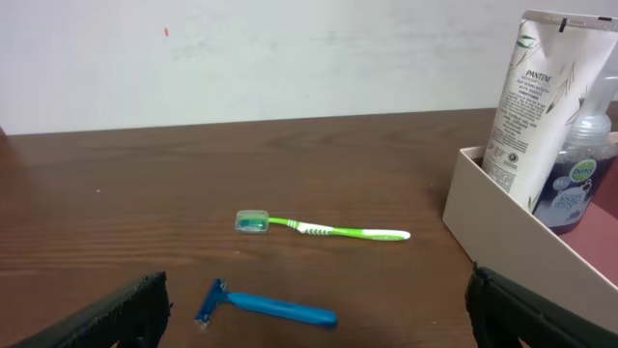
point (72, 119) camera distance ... 0.571 meters
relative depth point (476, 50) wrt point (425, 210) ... 0.184 meters
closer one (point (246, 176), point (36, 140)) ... point (246, 176)
